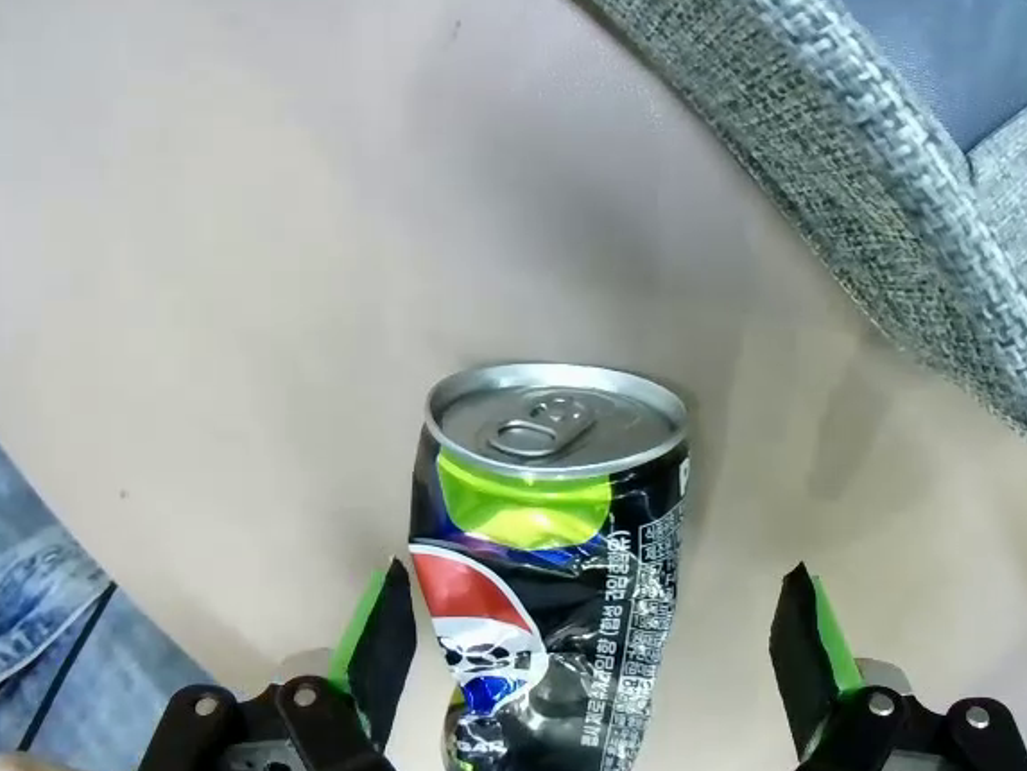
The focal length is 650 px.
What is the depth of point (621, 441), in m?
0.114
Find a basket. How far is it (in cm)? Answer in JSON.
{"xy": [916, 199], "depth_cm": 5.3}
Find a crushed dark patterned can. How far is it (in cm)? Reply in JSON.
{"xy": [554, 558], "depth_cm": 11.2}
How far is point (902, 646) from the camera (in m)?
0.166
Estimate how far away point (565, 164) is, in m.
0.128
